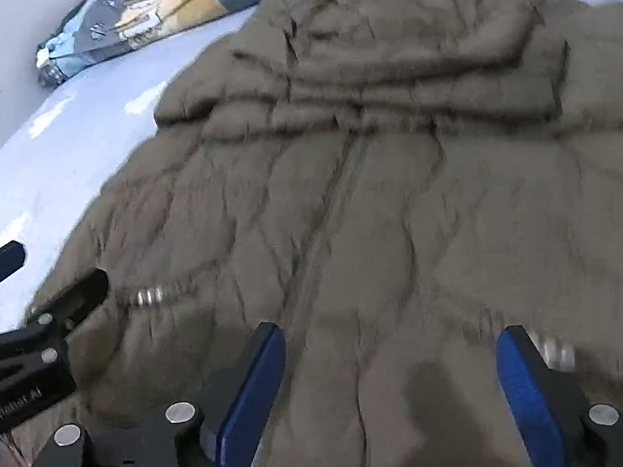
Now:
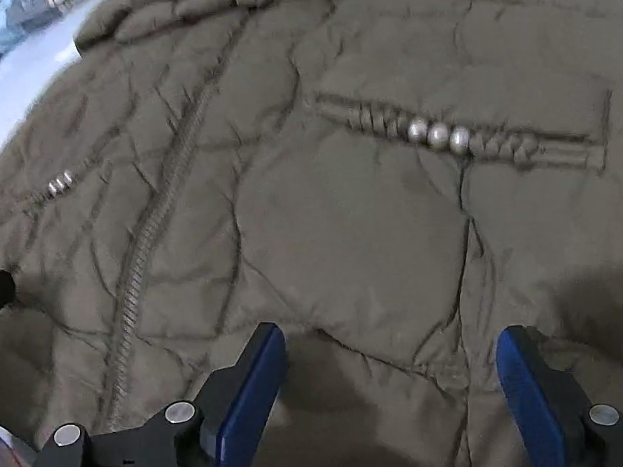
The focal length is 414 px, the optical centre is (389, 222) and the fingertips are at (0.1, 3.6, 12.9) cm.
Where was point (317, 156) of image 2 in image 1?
[440, 366]
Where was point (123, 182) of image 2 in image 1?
[230, 331]
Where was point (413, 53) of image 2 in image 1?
[528, 248]
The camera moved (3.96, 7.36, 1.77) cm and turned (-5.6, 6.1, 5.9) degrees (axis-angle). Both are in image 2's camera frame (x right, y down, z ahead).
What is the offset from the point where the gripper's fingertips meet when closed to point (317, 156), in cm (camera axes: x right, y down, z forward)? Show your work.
In image 1: (440, 366)
Lens distortion: small
With the camera's turn undone = (440, 366) rotated by (5.6, -6.1, -5.9) degrees = (407, 317)
Parallax in y = 317 - 156 = 161 px
Pixels from centre = 317 - 222 = 95 px
Depth = (focal length * move down - pixels from centre * move ahead) / parallax = (414 * 7.36 - 95 * 1.77) / 161 = (3047.04 - 168.15) / 161 = 2878.89 / 161 = 17.9 cm
Right of the camera = (x - centre x) * depth / focal length = (317 - 389) * 17.9 / 414 = -3.1 cm
Down from the camera = (y - centre y) * depth / focal length = (156 - 222) * 17.9 / 414 = -2.9 cm
Offset = (right, down, depth) - fingertips = (-3.1, -2.9, 17.9) - (0.1, 3.6, 12.9) = (-3.2, -6.5, 5.0) cm
Between the fingers? no
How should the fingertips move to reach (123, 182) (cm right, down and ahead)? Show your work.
In image 1: (230, 331)
Lens distortion: too large to triangulate
Depth by eye ≈ 19.0 cm
Right of the camera ≈ -14.4 cm
Down from the camera ≈ -2.2 cm
Offset = (right, down, depth) - fingertips = (-14.4, -2.2, 19.0) - (0.1, 3.6, 12.9) = (-14.5, -5.8, 6.1) cm
Between the fingers? no
